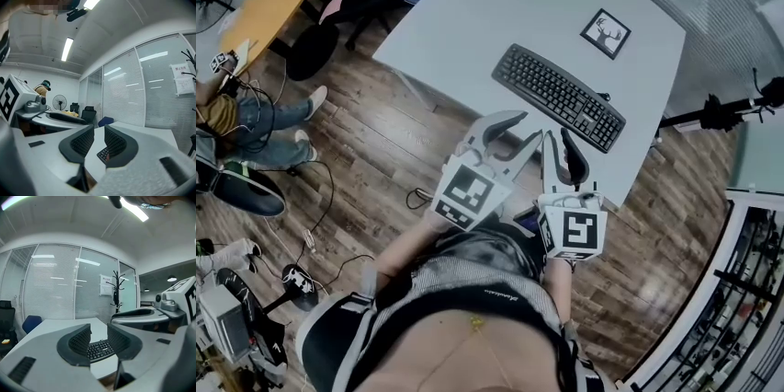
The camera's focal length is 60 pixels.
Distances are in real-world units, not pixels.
The segment joining the point at (129, 126) and the point at (73, 51) has a length of 3.81m.
From where the picture was taken, the point at (140, 100) is about 0.86m away.
Checking the point at (149, 96) against the point at (59, 51), the one with less depth is the point at (149, 96).
